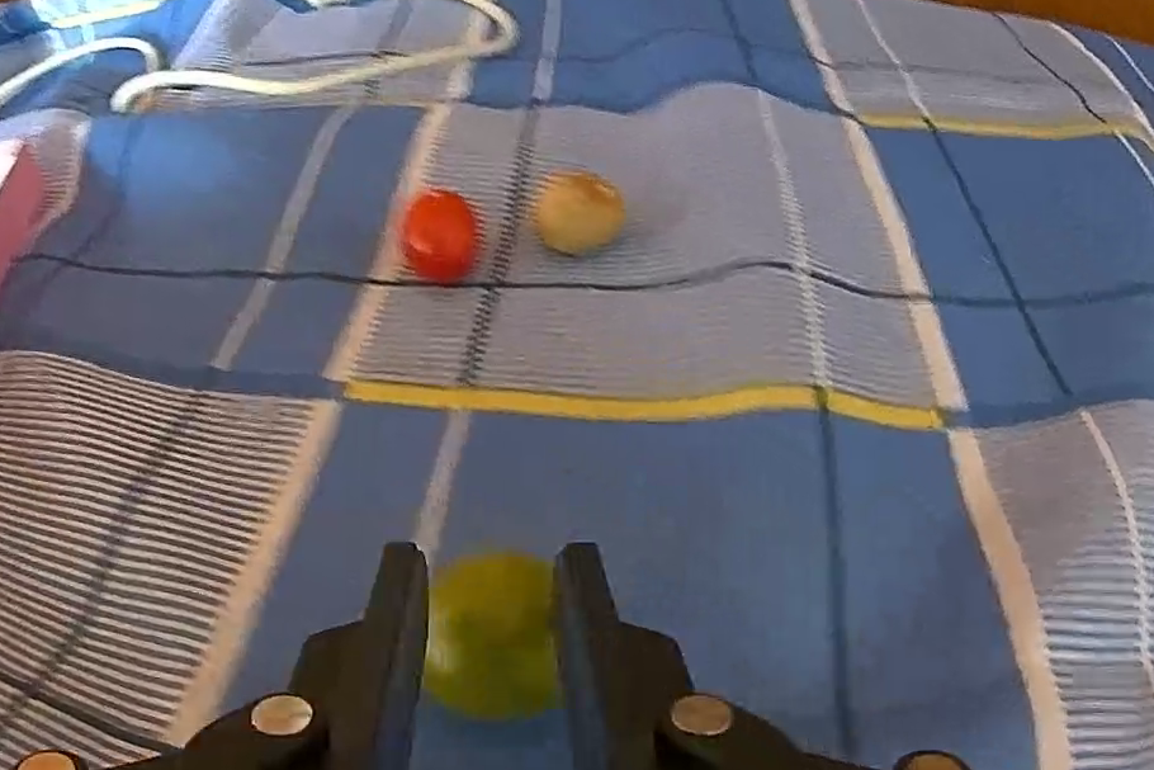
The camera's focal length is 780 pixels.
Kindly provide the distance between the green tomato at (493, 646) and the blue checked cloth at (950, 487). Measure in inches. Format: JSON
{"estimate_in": 4.6}
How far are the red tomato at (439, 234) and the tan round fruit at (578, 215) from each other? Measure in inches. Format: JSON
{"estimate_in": 1.7}
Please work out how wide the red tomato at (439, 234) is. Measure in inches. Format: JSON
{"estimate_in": 1.0}
